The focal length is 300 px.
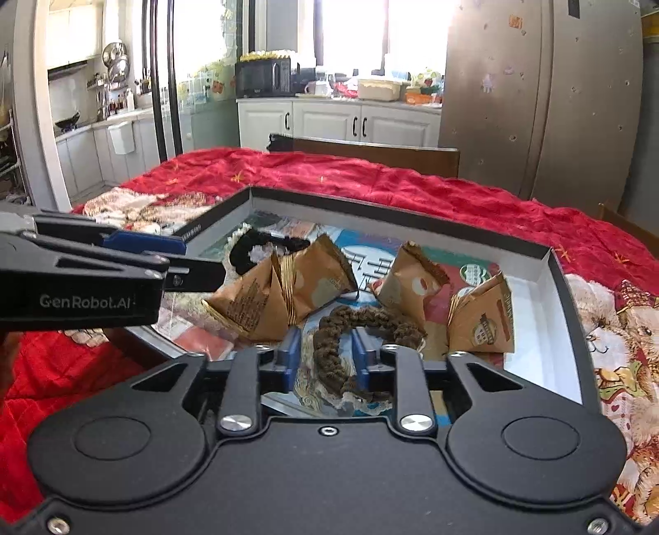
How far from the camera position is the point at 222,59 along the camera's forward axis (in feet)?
5.696

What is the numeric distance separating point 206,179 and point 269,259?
337mm

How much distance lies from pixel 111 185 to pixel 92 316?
12.042ft

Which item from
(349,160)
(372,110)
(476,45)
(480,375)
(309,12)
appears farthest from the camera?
(309,12)

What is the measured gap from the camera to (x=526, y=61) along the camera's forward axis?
809 millimetres

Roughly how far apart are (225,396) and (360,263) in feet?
0.671

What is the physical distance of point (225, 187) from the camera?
0.424 metres

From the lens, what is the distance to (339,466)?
1.75 inches

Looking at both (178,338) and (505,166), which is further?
(505,166)

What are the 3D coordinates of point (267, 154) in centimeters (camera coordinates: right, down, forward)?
(-10.9, -19.1, 53.3)

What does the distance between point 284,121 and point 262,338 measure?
1.859 meters

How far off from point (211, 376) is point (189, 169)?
1.704 ft

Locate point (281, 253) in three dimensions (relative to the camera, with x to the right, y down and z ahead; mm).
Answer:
(-37, -5, 246)

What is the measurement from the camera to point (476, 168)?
113.1 centimetres

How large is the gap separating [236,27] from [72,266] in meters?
2.425

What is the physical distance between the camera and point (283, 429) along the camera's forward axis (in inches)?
2.15

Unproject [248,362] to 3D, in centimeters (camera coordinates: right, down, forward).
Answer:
(-2.2, 2.9, 8.1)

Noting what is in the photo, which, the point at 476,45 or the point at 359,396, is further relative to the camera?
the point at 476,45

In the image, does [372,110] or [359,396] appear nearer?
[359,396]

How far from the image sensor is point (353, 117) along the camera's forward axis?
5.242ft

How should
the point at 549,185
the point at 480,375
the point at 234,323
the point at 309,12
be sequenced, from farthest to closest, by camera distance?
the point at 309,12, the point at 549,185, the point at 234,323, the point at 480,375

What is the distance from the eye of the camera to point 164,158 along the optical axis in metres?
1.622

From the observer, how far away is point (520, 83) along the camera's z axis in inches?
34.23
